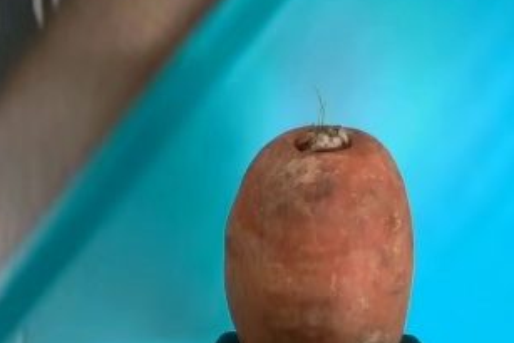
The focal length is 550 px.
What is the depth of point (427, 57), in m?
0.184
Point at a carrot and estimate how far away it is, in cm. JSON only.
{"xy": [318, 268], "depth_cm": 7.3}
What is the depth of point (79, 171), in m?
0.167
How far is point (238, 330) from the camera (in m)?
0.084
